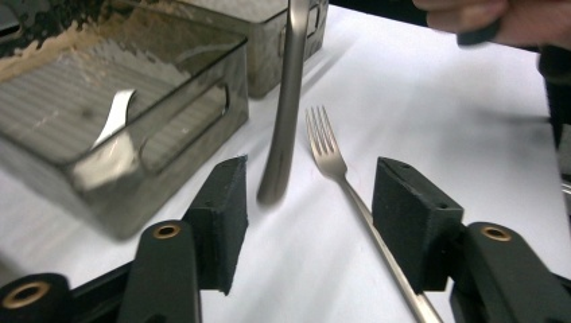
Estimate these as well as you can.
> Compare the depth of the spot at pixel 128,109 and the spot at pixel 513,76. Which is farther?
the spot at pixel 513,76
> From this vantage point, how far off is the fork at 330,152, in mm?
around 247 mm
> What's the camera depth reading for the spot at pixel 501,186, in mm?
around 237 mm
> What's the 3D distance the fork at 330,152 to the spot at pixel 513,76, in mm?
around 280 mm
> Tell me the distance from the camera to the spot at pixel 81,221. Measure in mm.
around 192 mm
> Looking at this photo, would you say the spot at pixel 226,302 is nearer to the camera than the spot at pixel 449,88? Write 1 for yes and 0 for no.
1
